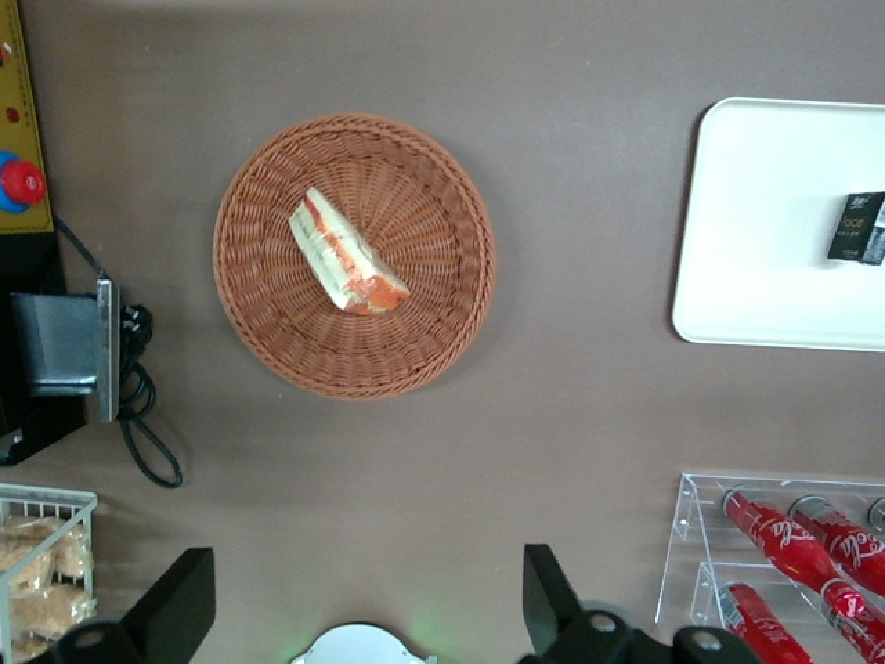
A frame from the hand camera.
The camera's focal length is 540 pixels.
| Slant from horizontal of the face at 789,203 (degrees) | 0 |
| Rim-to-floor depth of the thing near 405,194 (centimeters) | 4.9 |
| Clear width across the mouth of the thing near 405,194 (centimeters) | 27.5 |
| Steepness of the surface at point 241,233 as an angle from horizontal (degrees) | 57 |
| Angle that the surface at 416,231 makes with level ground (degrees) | 3 |
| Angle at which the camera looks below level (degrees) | 78 |
